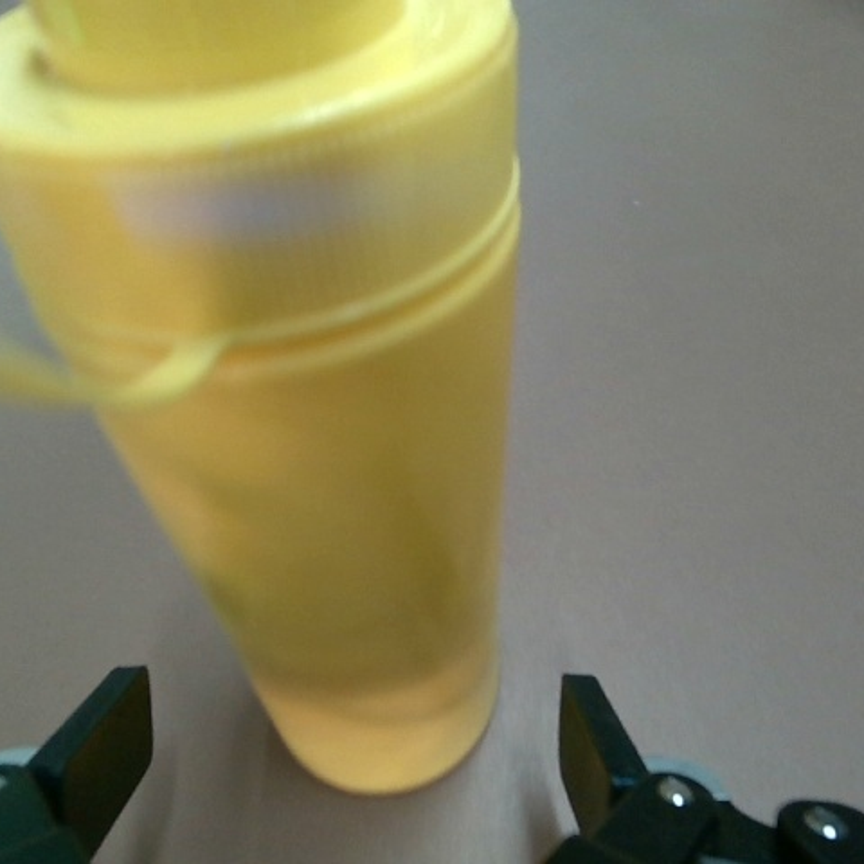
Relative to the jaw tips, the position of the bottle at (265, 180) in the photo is higher.
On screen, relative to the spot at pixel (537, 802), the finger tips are higher.
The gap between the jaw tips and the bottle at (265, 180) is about 13 cm.
